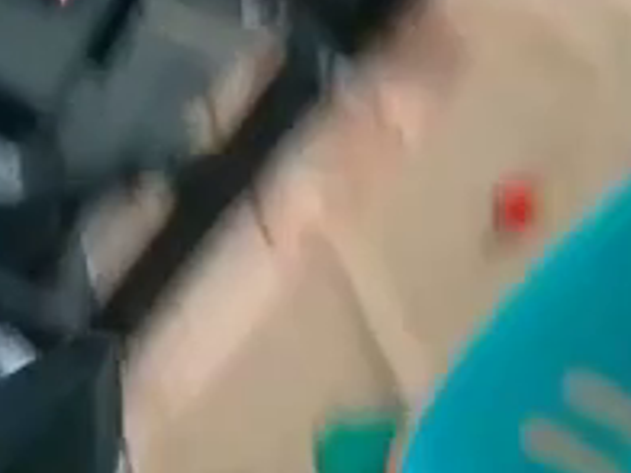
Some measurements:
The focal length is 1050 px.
| closer: the spot at pixel (91, 275) or the spot at pixel (565, 213) | spot at pixel (565, 213) |
| closer: the spot at pixel (619, 384) or the spot at pixel (449, 185) | spot at pixel (619, 384) |
| closer: the spot at pixel (523, 181) or the spot at pixel (49, 384) | spot at pixel (49, 384) |
| the spot at pixel (449, 452) depth (from camera) (metres) | 0.418 |
| est. distance the spot at pixel (49, 384) to the spot at pixel (565, 213) (metres) | 0.478 |
| d(the spot at pixel (523, 181), the spot at pixel (619, 384)) (metres) | 0.175 |
| Euclidean distance the spot at pixel (449, 185) to the spot at pixel (91, 275) (metres) | 0.427 |
